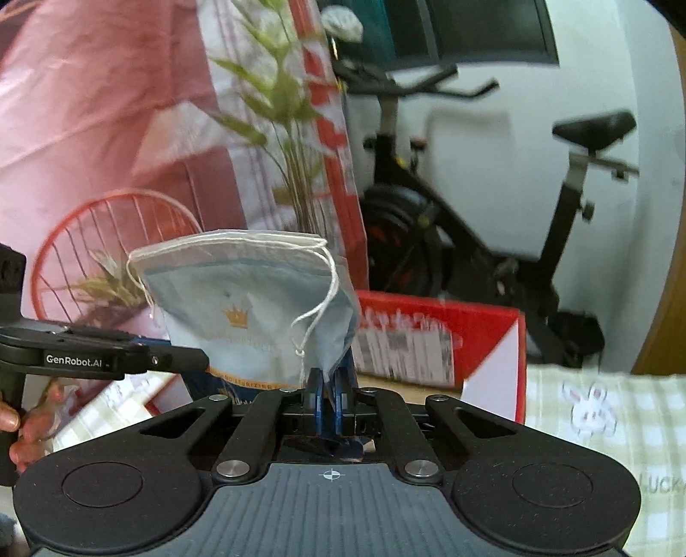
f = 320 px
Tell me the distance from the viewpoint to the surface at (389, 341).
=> In this image, the depth of the surface at (389, 341) is roughly 14.4 inches.
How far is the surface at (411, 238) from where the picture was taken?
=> The surface at (411, 238) sits 39.6 inches from the camera.
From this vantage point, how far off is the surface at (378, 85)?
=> The camera sees the surface at (378, 85) at a depth of 25.2 inches.
